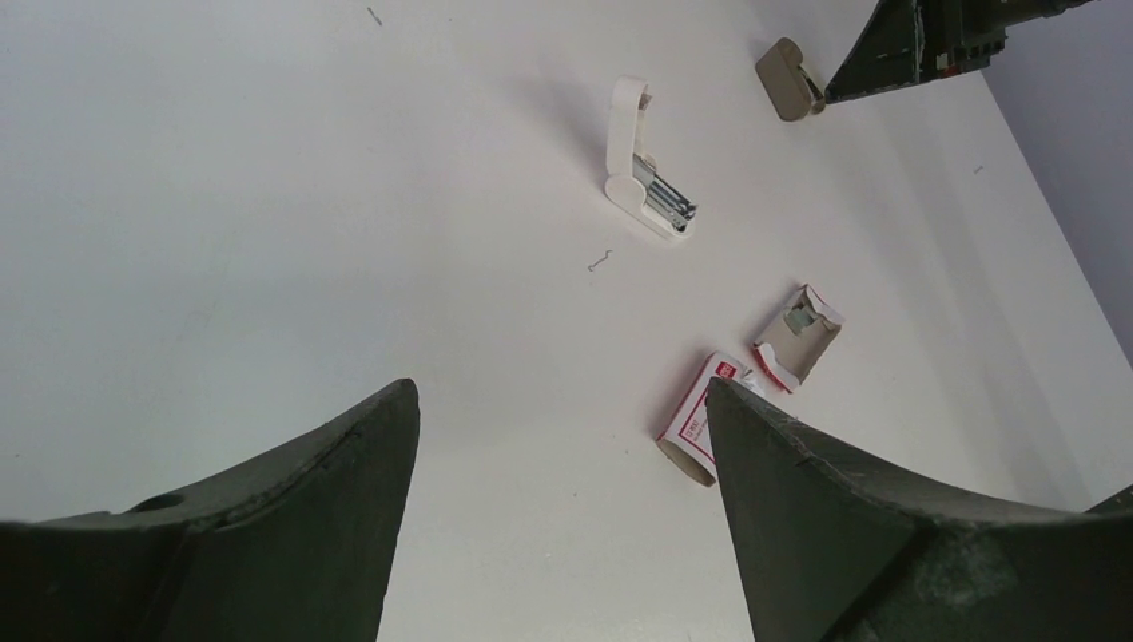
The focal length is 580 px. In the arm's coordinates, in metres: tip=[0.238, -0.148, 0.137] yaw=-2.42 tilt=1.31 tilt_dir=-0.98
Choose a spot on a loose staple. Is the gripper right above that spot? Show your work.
Loose staple: pixel (604, 258)
Where the gripper would land: (442, 467)
Error right in the image: about 0.085 m
Error up in the image: about 0.125 m
Image right, in the arm's axes = (cos(yaw), sin(yaw)) = (cos(-2.42), sin(-2.42)) = (-0.751, -0.661)
Image up, in the arm's axes = (-sin(yaw), cos(yaw)) = (0.661, -0.751)
Move = error right * image right + error up * image up = 0.085 * (-0.751, -0.661) + 0.125 * (0.661, -0.751) = (0.019, -0.150) m
Goal = tip + move = (0.238, -0.148) + (0.019, -0.150) = (0.257, -0.298) m
Distance to move = sqrt(0.019^2 + (-0.150)^2) = 0.151 m
Lined up (within 0.02 m)? 0.151 >= 0.02, so no
